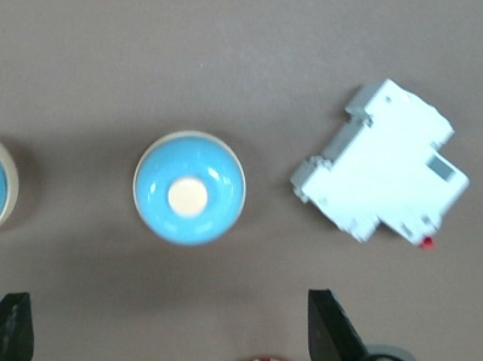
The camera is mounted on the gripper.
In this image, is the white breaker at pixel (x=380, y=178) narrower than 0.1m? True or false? True
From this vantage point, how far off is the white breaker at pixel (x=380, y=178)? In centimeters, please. 23.7
